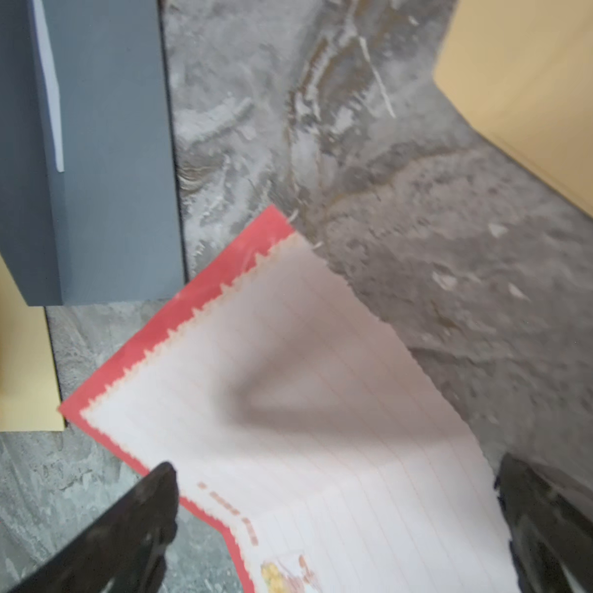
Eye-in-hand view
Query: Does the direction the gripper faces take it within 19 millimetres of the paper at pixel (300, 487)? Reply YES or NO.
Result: NO
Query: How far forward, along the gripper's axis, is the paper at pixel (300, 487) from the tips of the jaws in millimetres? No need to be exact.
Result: about 23 millimetres
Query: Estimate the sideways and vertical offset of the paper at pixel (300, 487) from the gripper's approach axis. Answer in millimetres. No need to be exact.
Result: left 18 millimetres; down 35 millimetres
